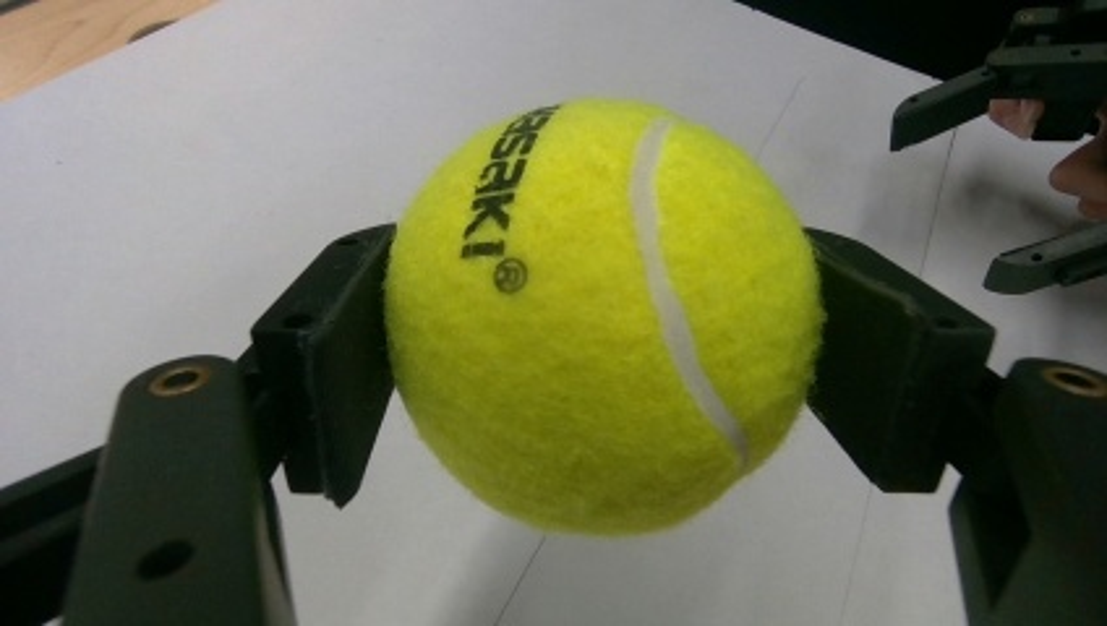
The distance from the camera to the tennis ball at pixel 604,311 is 72 millimeters.
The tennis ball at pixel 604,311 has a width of 65 millimeters.
